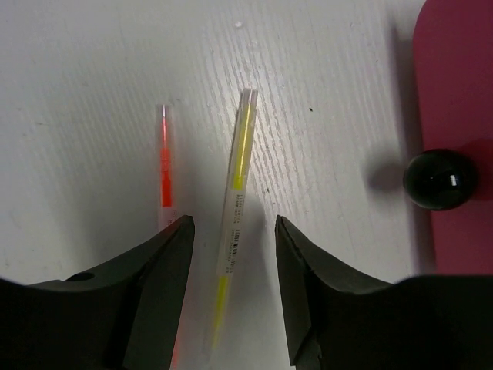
The black knob is at a depth of 138 millimeters.
distance from the thin orange-pink pen seen at (x=166, y=166) to the thin yellow pen seen at (x=235, y=193) is roughly 40 millimeters
The physical width of the thin yellow pen seen at (x=235, y=193) comes out to 11 millimeters.
Measured from the camera, the pink drawer is 143 millimeters away.
Measured end to end, the thin yellow pen seen at (x=235, y=193) is approximately 150 millimeters.
